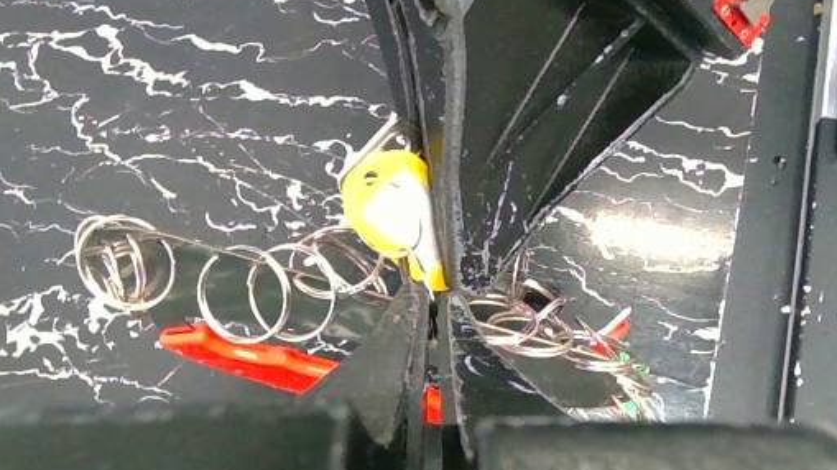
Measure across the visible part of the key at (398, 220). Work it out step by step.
Actual size ~ 1.9 cm
Endpoints: (351, 228), (430, 216)
Size in the image = sqrt((430 - 351)**2 + (228 - 216)**2) = 80 px
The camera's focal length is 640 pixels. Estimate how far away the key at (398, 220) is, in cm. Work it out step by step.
Distance = focal length * actual size / size in the image = 640 * 1.9 / 80 = 15.2 cm
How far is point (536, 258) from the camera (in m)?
0.407
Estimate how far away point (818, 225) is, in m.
0.391
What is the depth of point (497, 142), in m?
0.142
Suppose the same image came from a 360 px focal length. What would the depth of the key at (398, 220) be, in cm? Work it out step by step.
Distance = focal length * actual size / size in the image = 360 * 1.9 / 80 = 8.6 cm
